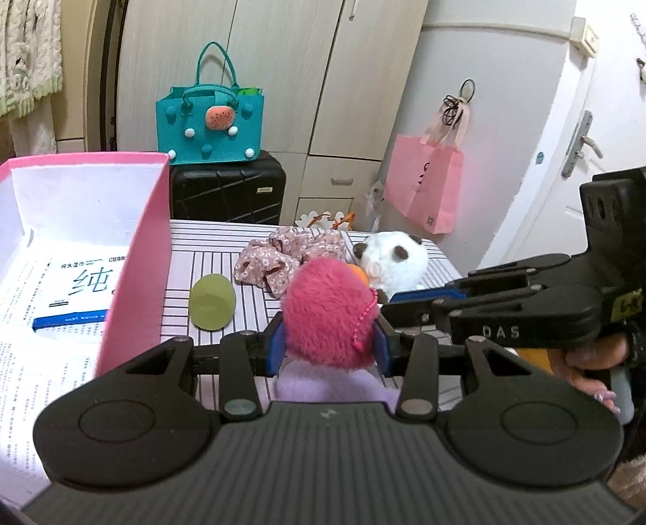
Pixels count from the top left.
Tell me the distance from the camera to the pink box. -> 23.7 centimetres.
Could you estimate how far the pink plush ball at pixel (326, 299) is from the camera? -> 14.3 centimetres.
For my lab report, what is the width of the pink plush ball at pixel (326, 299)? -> 4.6 centimetres.
